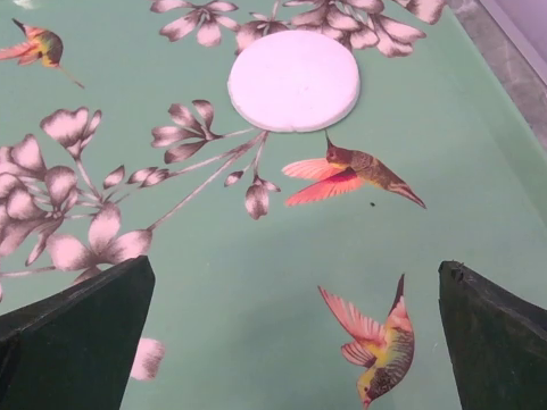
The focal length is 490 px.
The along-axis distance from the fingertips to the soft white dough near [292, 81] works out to 6.0 inches.
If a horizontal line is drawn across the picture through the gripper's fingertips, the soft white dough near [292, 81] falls above it.
